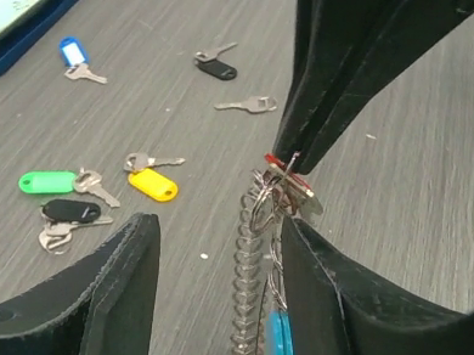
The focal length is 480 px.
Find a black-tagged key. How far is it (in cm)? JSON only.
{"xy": [57, 210], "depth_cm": 38.4}
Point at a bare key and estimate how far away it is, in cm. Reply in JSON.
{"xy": [258, 103], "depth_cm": 46.2}
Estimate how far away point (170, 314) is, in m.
0.324
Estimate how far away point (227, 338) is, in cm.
30.9
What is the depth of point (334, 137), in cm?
14.9
